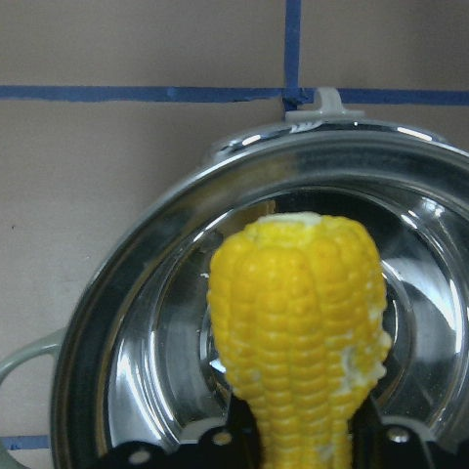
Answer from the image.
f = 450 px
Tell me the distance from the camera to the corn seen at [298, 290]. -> about 5 inches
